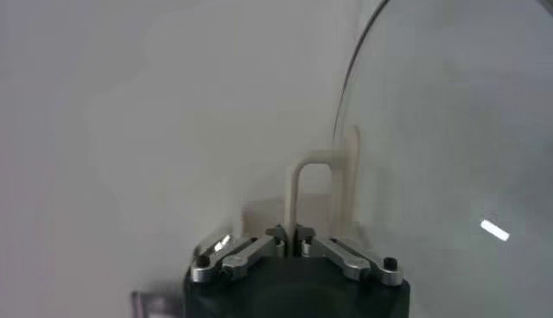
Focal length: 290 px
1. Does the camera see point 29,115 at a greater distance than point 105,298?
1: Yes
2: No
2
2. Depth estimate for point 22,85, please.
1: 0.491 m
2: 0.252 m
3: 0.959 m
1
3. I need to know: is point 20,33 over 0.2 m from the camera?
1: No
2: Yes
2
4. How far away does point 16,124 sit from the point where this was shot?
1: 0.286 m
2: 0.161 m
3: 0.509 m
3
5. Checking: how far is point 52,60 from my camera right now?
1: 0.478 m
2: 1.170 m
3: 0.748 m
1
